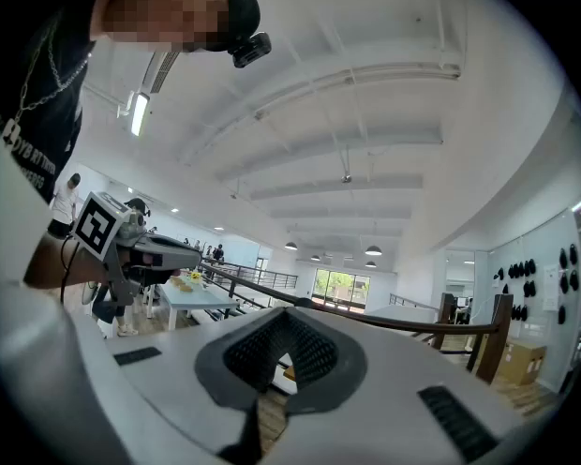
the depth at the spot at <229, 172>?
12.4 ft
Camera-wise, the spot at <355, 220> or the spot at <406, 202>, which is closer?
The spot at <406, 202>
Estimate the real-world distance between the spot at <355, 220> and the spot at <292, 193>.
8.4 ft
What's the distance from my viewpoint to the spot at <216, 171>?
12.3 ft
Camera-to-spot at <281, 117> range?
6.7 ft
